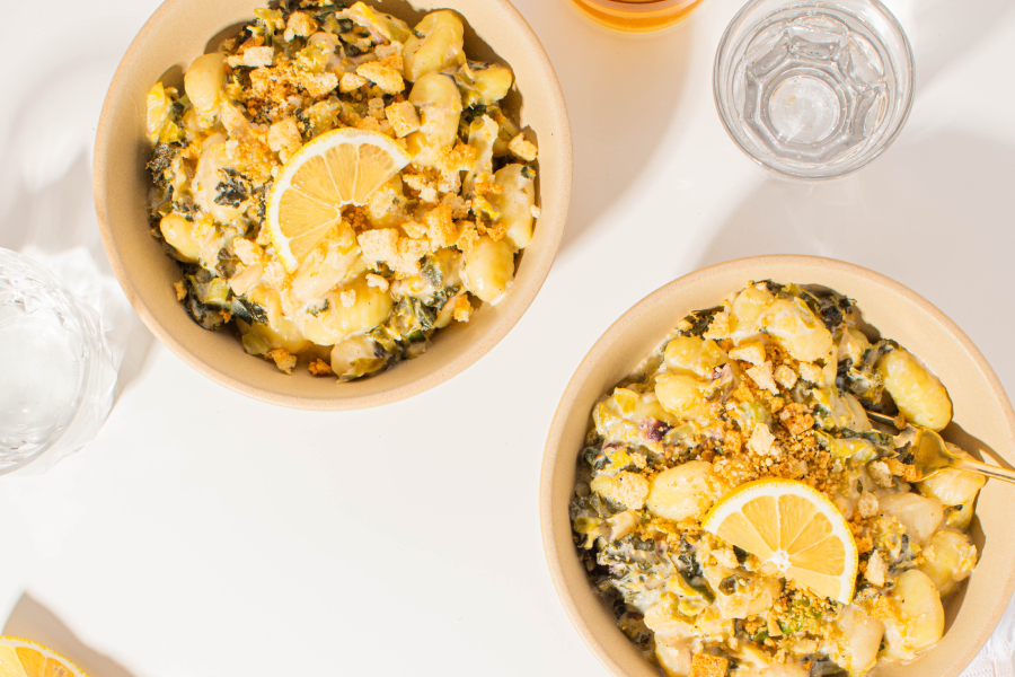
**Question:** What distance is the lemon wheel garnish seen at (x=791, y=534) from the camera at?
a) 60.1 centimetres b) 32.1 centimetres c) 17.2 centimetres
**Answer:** b

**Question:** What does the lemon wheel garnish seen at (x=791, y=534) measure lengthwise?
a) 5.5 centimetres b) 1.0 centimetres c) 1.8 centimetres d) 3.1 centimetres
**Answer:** a

